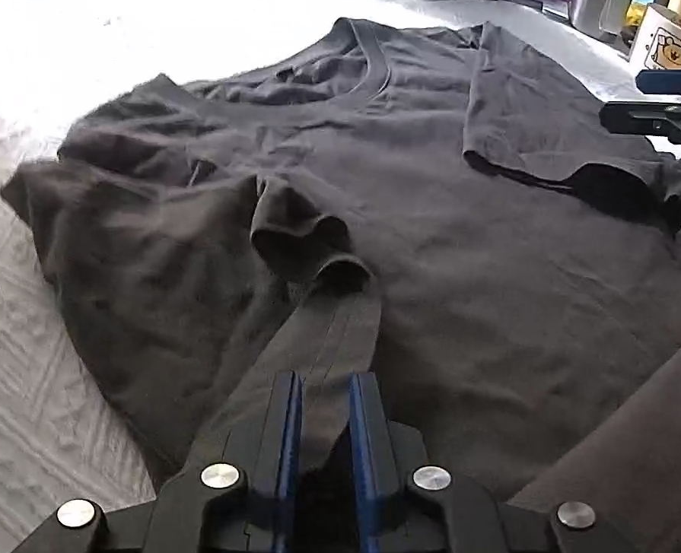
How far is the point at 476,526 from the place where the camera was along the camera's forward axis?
0.064 m

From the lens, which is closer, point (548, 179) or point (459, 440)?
point (459, 440)

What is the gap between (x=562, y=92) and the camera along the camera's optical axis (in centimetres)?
33.2

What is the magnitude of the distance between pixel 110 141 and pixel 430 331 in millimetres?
196

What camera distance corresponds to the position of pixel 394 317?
0.659ft

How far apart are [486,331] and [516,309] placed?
0.85 inches

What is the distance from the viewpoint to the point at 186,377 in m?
0.165

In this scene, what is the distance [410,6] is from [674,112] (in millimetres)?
358

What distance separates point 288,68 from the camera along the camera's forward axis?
31.8 cm

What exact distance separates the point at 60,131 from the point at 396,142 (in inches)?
8.96

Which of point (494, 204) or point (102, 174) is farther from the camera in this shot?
point (494, 204)

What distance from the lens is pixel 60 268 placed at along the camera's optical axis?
0.169 meters

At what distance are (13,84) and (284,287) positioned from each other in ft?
1.092

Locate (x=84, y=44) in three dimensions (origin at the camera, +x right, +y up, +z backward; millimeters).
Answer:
(-243, 222, -360)

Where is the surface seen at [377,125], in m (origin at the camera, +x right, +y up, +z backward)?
(0.024, 0.096, -0.287)

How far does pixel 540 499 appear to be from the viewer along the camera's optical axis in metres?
0.132

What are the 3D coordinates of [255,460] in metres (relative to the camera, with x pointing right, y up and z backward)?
(-0.016, -0.035, -0.082)

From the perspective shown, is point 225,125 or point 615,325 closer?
point 615,325

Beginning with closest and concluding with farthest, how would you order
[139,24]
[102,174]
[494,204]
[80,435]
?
[80,435] → [102,174] → [494,204] → [139,24]

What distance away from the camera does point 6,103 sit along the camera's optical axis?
291 millimetres

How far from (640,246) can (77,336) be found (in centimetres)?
30.3

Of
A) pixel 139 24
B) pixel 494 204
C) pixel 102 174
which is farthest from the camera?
pixel 139 24

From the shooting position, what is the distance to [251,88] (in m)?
0.302
